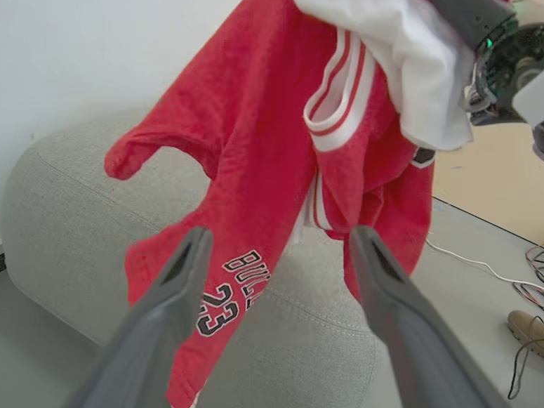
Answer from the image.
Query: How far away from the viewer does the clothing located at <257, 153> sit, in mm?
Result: 205 millimetres.
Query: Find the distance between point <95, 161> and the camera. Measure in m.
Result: 0.440 metres.
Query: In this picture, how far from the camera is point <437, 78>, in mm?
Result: 173 millimetres.
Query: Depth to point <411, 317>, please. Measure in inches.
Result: 2.8 inches.
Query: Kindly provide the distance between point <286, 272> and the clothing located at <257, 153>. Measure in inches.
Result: 8.1 inches.
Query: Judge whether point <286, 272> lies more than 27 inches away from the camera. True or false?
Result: False.
